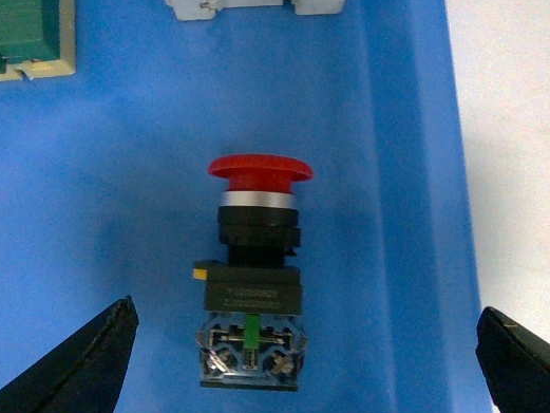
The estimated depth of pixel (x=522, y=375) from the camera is 85mm.
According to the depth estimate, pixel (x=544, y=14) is 205mm from the camera.
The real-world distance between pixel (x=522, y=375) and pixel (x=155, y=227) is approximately 135mm.
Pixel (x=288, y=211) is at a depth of 146mm.
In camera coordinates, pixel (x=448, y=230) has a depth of 148mm.
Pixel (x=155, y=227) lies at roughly 173mm from the camera.
